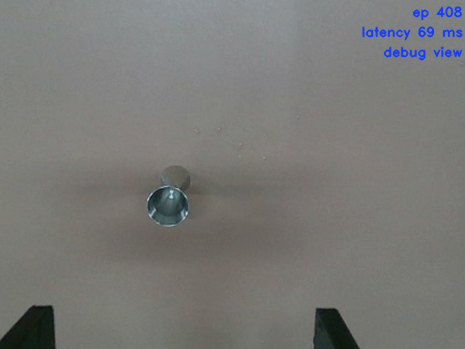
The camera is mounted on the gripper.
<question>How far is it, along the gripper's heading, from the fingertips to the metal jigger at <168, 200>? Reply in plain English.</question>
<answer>Ignoring sideways offset, the metal jigger at <168, 200> is ahead of the fingertips along the gripper's axis by 35.7 centimetres.</answer>
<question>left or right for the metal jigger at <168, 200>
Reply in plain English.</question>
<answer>With the gripper as reference, the metal jigger at <168, 200> sits to the left.</answer>
